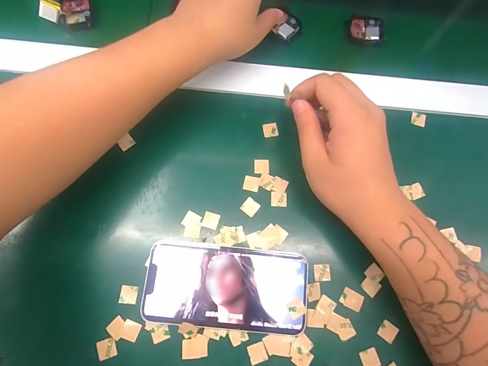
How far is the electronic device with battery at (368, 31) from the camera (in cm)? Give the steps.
Edges: (348, 29), (383, 29)
Physical size parallel to the image plane ≈ 4.2 cm
Size in pixels = 383 - 348 = 35 px
Focal length ≈ 280 px
Distance from the camera = focal length × physical size / size in pixels = 280 × 4.2 / 35 = 33.6 cm
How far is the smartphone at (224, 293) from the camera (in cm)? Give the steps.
Edges: (144, 279), (306, 295)
Physical size parallel to the image plane ≈ 14.8 cm
Size in pixels = √((306 - 144)² + (295 - 279)²) = 163 px
Distance from the camera = focal length × physical size / size in pixels = 280 × 14.8 / 163 = 25.4 cm
